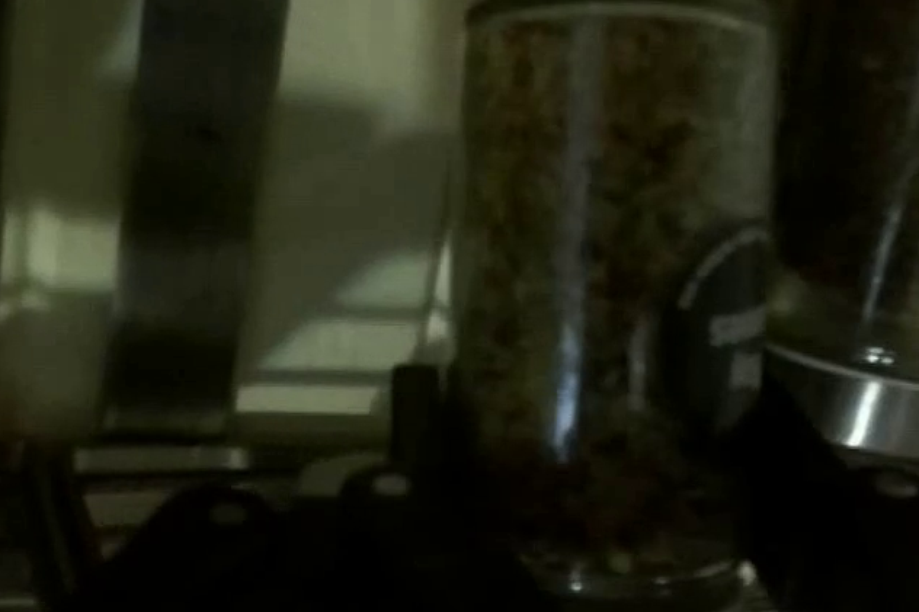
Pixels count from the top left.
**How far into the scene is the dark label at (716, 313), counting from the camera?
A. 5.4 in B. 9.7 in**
A

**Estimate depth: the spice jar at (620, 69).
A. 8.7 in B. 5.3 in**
B

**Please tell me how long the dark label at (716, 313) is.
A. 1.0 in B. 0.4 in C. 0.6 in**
A

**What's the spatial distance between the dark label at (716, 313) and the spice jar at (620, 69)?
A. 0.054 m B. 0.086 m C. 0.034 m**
C

